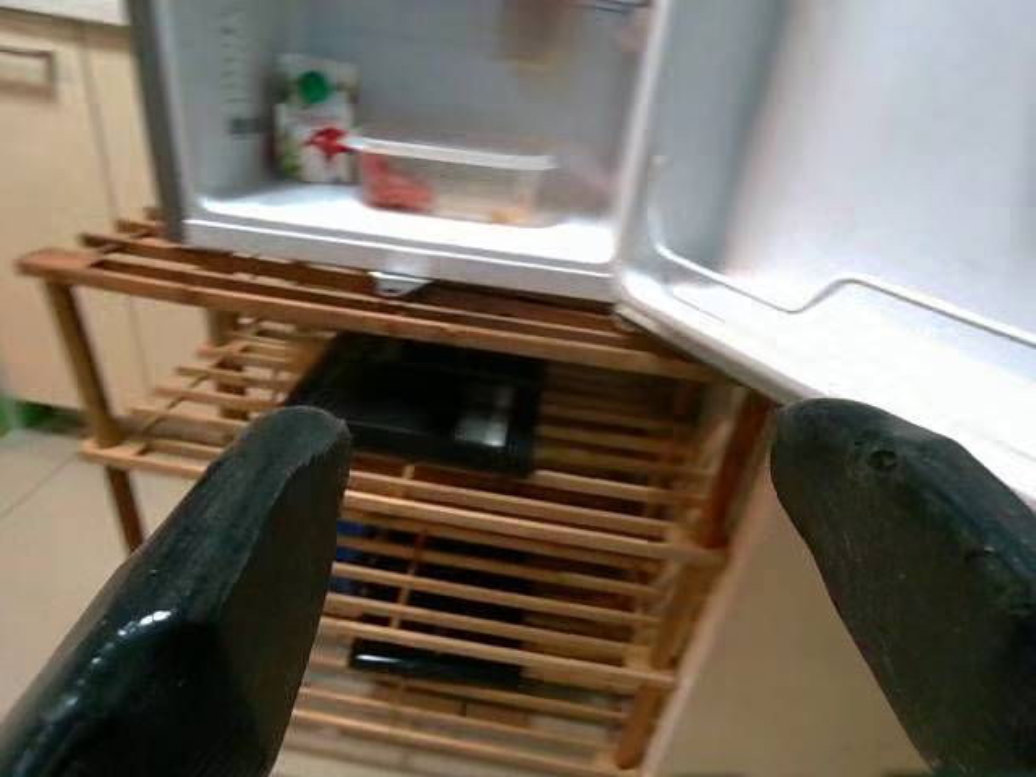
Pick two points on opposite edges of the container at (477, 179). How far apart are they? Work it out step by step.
Physical span ~ 15.6 cm
Opposite edges: (362, 168), (541, 186)
Span in pixels = sqrt((541 - 362)**2 + (186 - 168)**2) = 180 px
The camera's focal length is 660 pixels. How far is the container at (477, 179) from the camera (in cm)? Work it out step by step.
Distance from the camera = focal length * physical span / span in pixels = 660 * 15.6 / 180 = 57.2 cm
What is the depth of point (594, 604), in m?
0.775
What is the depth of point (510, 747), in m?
0.852
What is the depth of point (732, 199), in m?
0.384
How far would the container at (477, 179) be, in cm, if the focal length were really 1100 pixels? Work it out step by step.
Distance from the camera = focal length * physical span / span in pixels = 1100 * 15.6 / 180 = 95.3 cm
